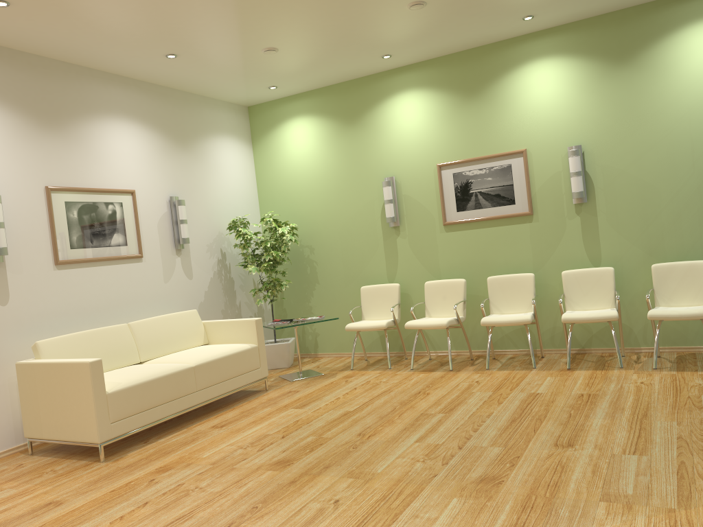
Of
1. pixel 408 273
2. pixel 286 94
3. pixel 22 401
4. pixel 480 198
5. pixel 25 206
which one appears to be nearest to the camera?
pixel 22 401

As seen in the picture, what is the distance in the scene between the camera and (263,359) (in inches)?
243

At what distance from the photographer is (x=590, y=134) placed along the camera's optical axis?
20.0 ft

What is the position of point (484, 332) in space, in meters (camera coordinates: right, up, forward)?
(1.47, -0.77, 6.76)

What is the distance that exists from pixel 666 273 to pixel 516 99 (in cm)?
230

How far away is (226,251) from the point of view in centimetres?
741

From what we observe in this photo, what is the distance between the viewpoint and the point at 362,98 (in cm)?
725

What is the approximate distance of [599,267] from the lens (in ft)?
19.8

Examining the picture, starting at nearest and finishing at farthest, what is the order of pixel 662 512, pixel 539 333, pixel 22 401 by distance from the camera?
pixel 662 512 < pixel 22 401 < pixel 539 333

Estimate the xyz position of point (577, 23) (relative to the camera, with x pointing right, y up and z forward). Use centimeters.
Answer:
(225, 240, 608)

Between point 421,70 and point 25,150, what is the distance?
4.14 meters

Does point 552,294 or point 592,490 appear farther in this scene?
point 552,294

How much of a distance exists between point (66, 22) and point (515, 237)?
183 inches

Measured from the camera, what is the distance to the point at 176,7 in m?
4.74

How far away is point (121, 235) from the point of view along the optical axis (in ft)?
19.8

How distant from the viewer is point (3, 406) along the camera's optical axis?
486 centimetres

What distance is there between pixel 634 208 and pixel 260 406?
4.06m

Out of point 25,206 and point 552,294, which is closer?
point 25,206

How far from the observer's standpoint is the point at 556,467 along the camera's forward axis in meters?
3.39

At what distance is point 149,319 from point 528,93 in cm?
447

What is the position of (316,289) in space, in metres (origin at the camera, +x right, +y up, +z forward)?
(-0.45, -0.34, 7.75)

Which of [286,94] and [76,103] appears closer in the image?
[76,103]

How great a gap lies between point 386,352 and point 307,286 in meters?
1.35
